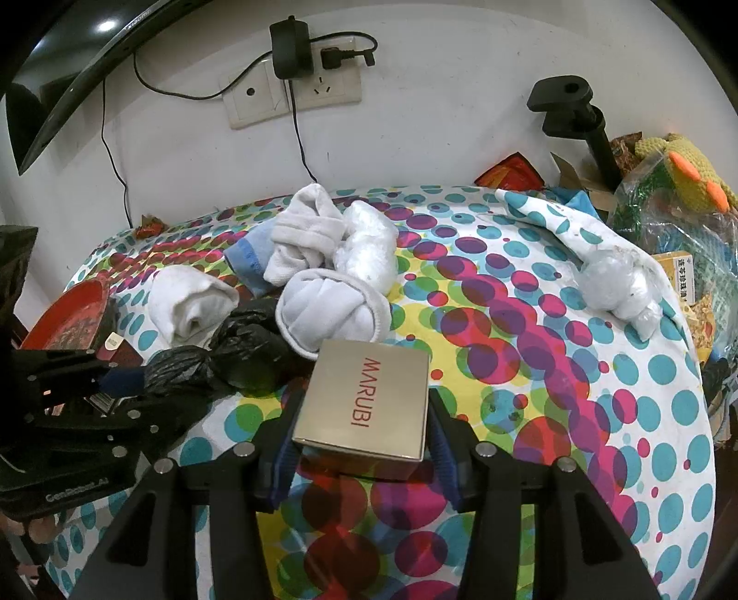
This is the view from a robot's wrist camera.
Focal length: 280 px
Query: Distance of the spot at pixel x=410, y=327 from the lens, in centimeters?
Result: Its depth is about 17 centimeters.
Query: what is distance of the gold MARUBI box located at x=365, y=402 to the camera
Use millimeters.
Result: Depth: 94 millimeters.
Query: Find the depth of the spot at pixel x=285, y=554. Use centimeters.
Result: Somewhere near 9 centimeters.
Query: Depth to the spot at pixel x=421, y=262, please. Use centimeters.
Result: I'd estimate 22 centimeters.
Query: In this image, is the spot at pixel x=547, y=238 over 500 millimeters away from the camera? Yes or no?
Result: no
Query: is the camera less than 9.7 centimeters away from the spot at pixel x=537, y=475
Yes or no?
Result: yes
